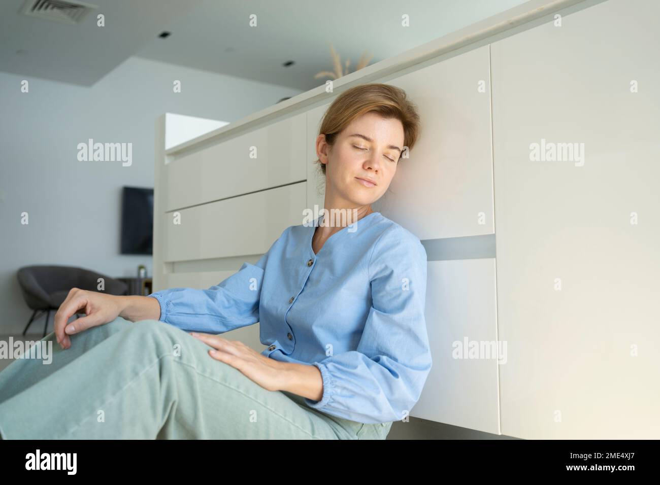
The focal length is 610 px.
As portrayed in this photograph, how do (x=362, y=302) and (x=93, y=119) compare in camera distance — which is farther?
(x=93, y=119)

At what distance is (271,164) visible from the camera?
7.61ft

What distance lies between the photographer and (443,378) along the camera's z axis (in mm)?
1518

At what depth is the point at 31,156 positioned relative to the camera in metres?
6.64

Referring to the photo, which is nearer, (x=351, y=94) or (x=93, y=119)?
(x=351, y=94)

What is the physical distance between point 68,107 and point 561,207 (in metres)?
6.69

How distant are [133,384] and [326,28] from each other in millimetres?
6177

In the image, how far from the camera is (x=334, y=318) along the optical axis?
4.47ft

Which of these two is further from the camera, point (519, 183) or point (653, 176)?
point (519, 183)

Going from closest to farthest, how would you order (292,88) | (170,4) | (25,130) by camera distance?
1. (170,4)
2. (25,130)
3. (292,88)

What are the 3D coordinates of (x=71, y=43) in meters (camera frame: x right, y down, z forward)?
(-2.39, -1.84, 5.66)

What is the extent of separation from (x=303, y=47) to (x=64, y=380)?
662cm

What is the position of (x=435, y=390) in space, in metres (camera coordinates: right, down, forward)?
(0.27, 0.37, 1.54)

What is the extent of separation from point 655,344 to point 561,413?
0.83 feet

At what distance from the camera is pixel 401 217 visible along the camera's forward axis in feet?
5.59

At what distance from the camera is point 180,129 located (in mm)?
3186

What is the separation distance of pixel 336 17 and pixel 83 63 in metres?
2.62

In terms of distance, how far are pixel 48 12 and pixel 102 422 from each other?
5062 millimetres

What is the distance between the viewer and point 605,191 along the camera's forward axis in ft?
4.01

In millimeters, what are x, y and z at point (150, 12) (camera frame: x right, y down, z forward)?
(-1484, -1900, 5051)

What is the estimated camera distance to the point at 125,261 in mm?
7117

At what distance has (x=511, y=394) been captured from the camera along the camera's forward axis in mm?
1371
